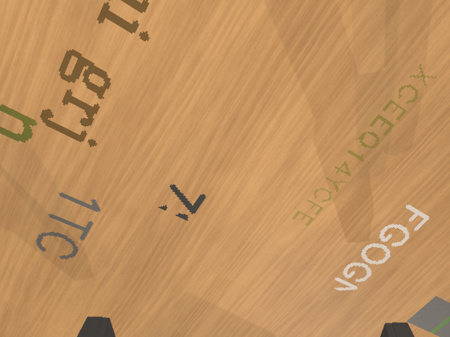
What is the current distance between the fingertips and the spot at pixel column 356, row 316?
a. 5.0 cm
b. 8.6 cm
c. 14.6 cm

a

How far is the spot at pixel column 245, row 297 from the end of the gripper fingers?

1.7 cm

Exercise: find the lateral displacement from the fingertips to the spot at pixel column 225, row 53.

Left 0.6 cm

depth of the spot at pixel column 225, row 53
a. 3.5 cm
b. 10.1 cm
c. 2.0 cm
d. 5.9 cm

b

